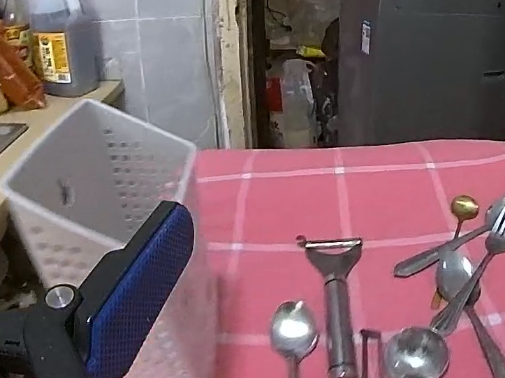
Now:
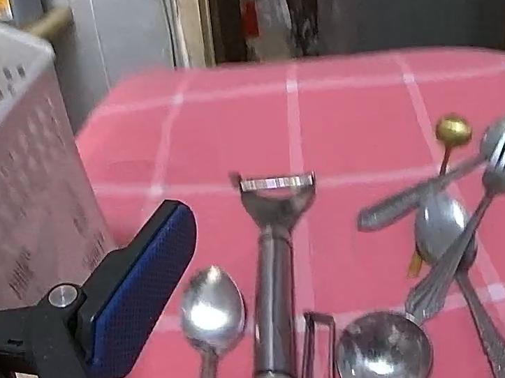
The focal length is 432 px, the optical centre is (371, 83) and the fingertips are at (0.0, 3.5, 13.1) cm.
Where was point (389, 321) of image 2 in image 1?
[420, 332]
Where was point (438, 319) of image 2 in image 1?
[453, 335]
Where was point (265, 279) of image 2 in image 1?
[331, 308]
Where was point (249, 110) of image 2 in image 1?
[305, 187]
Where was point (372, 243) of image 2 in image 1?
[405, 286]
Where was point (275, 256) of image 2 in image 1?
[337, 293]
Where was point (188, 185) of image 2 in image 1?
[262, 244]
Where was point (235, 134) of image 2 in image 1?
[295, 205]
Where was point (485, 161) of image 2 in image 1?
[488, 229]
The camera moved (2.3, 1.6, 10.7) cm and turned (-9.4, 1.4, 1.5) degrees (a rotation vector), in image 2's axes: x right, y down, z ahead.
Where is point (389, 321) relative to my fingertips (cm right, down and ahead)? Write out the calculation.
Match in image 1: (420, 332)
Lens distortion: too large to triangulate
Depth ≈ 17.4 cm
Right of the camera ≈ 0.8 cm
Down from the camera ≈ 10.8 cm
From the fingertips = (right, down, depth) − fingertips = (0.8, 10.8, 17.4) − (0.0, 3.5, 13.1) = (0.8, 7.3, 4.3) cm
Would the fingertips close on that exact spot? no
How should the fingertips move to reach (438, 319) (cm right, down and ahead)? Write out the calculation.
Match in image 1: (453, 335)
Lens distortion: too large to triangulate
Depth ≈ 19.4 cm
Right of the camera ≈ 3.4 cm
Down from the camera ≈ 12.0 cm
From the fingertips = (right, down, depth) − fingertips = (3.4, 12.0, 19.4) − (0.0, 3.5, 13.1) = (3.4, 8.5, 6.3) cm
Would the fingertips close on that exact spot? no
